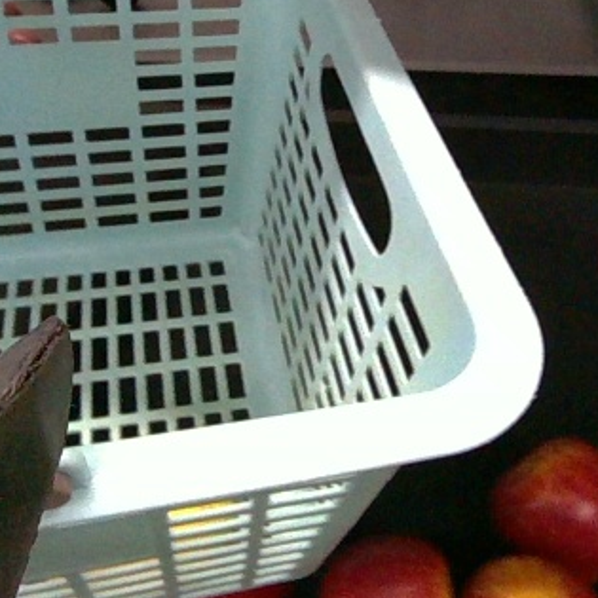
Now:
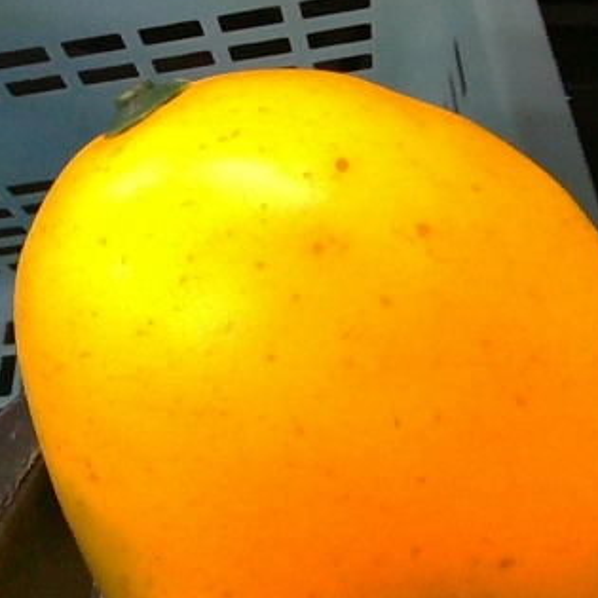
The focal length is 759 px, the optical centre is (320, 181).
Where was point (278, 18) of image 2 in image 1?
[174, 4]
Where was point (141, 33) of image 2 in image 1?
[69, 1]
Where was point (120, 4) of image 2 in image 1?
out of view
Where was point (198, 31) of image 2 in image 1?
[112, 7]
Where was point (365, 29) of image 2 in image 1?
[235, 24]
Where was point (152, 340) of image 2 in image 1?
moved
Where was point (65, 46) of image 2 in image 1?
[5, 4]
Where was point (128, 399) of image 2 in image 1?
moved
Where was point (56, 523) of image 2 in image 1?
on the gripper
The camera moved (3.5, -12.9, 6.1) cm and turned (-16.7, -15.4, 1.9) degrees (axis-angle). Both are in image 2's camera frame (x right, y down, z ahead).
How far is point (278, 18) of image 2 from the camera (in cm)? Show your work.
Match in image 1: (174, 4)
Lens distortion: small
Corrected for the turn = (174, 4) rotated by (16.7, 15.4, -1.9) degrees = (366, -247)
Parallax in y = -247 - 18 = -265 px
Pixels from centre = -247 - 181 = -428 px
Depth = (focal length * move down - pixels from centre * move ahead) / parallax = (759 * (-12.9) - (-428) * 6.1) / (-265) = (-9791.1 - (-2610.8)) / (-265) = -7180.3 / (-265) = 27.1 cm
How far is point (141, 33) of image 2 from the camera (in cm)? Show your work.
Match in image 1: (69, 1)
Lens distortion: small
Corrected for the turn = (69, 1) rotated by (16.7, 15.4, -1.9) degrees = (257, -235)
Parallax in y = -235 - 33 = -268 px
Pixels from centre = -235 - 181 = -416 px
Depth = (focal length * move down - pixels from centre * move ahead) / parallax = (759 * (-12.9) - (-416) * 6.1) / (-268) = (-9791.1 - (-2537.6)) / (-268) = -7253.5 / (-268) = 27.1 cm
